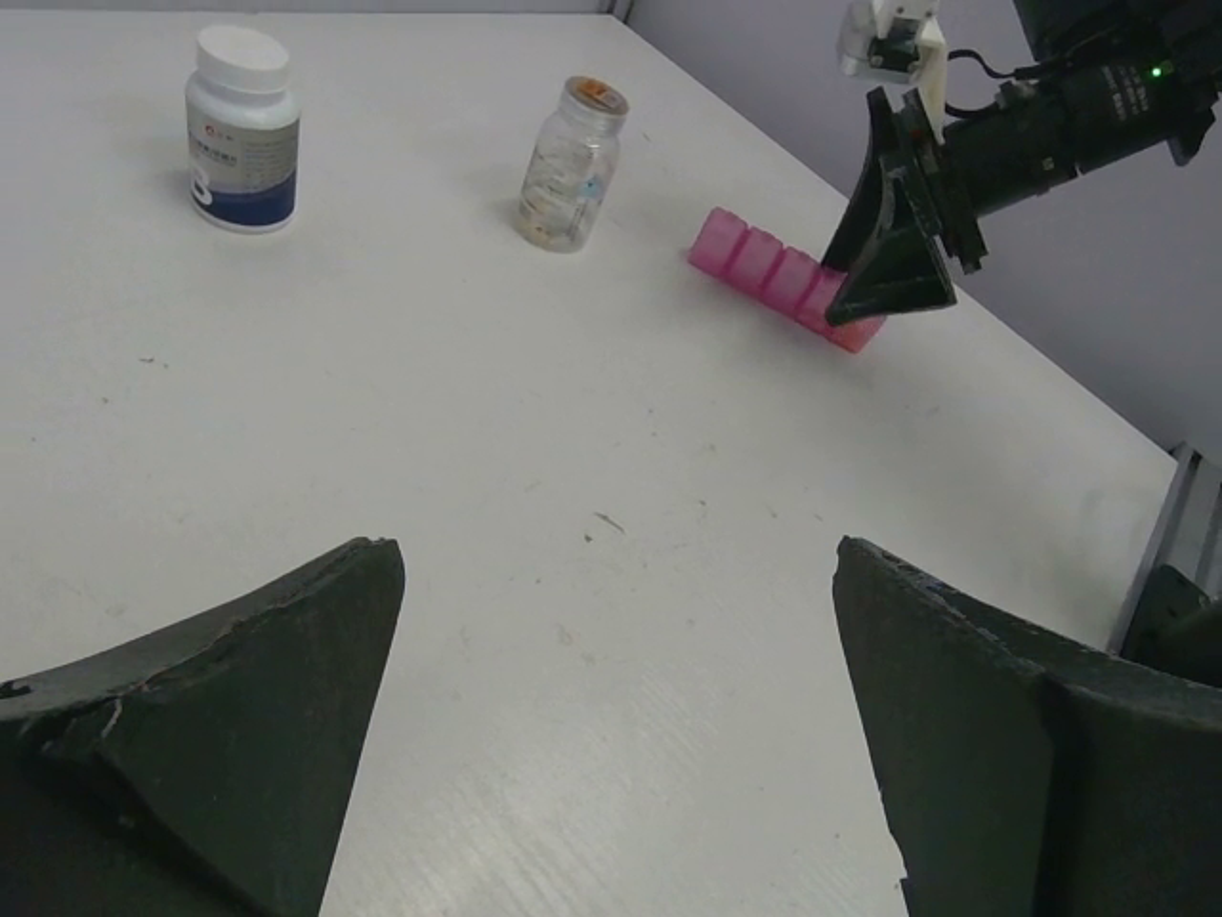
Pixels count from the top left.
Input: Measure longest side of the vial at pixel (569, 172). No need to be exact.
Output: My estimate is 102 millimeters.
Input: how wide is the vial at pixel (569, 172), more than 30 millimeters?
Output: Yep
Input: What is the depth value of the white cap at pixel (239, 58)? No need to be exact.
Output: Approximately 336 millimeters.
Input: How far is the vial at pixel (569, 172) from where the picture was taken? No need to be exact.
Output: Looks like 442 millimeters.
